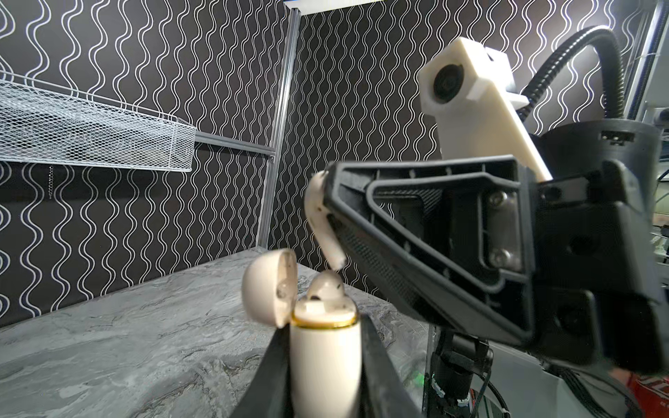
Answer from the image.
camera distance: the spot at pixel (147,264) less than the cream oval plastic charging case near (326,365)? No.
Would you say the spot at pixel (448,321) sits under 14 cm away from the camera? Yes.
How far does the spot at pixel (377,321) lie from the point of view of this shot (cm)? 66.9 cm.
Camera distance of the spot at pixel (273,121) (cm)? 101.4 cm.
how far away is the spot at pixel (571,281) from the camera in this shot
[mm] 77 mm.
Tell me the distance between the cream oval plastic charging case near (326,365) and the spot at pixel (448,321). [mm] 53 mm.
